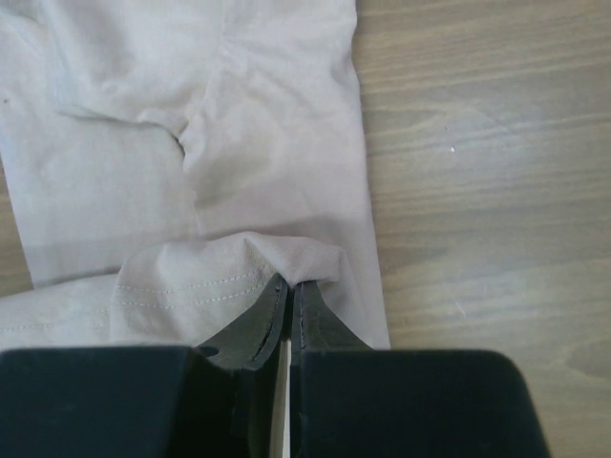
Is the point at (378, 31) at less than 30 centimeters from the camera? Yes
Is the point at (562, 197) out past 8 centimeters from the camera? Yes
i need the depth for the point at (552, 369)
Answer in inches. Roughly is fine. 8 inches
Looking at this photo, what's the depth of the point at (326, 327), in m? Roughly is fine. 0.09 meters
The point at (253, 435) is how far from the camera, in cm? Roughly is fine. 6 centimeters
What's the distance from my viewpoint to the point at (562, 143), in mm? 188 millimeters
